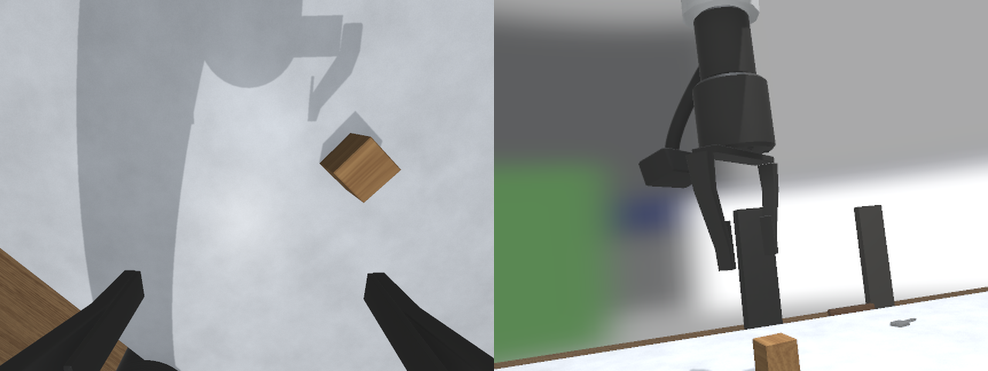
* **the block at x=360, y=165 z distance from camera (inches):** 6.6
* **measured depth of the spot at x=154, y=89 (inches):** 7.2
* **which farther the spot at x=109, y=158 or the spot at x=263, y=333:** spot at x=263, y=333
